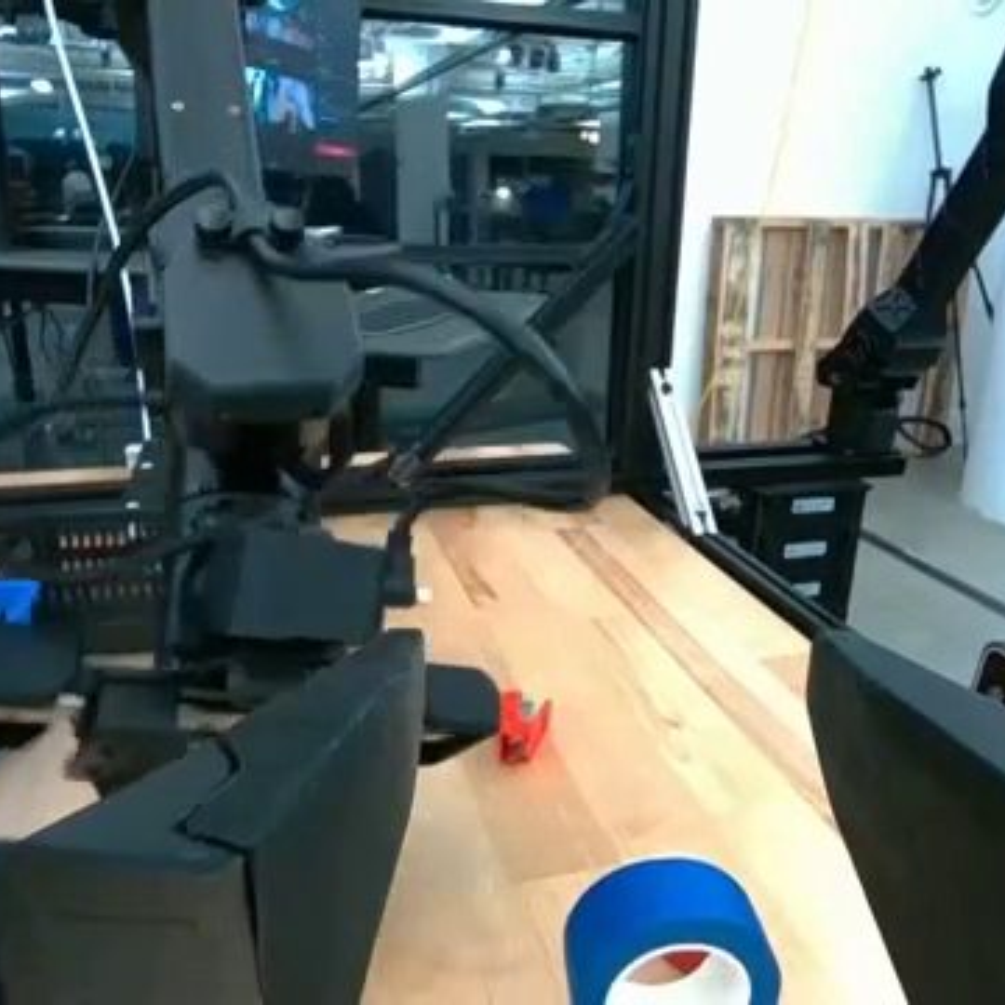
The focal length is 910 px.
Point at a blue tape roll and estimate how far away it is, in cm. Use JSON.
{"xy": [668, 905], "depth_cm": 26.4}
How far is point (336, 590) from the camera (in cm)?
26.9
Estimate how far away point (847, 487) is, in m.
0.864
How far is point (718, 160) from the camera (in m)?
3.375
